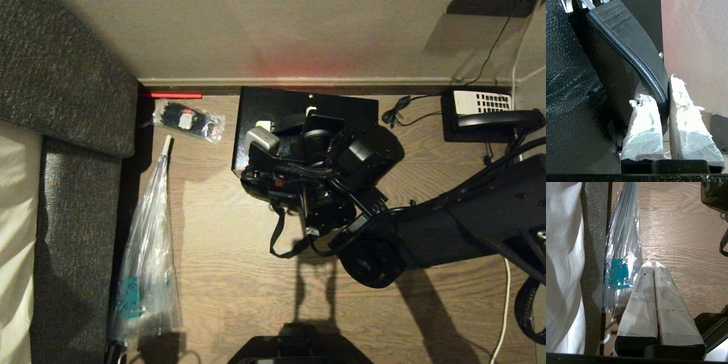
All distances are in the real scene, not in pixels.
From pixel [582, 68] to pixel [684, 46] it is 30.2 centimeters.
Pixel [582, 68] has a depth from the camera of 11.3 centimeters.
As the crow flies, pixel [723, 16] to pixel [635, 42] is 26.1 centimeters.
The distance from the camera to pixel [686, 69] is 39.8 centimeters.
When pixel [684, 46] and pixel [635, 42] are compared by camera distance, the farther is pixel [684, 46].
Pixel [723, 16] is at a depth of 28.2 centimeters.
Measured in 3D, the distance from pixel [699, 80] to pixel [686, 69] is 4.2 centimeters.
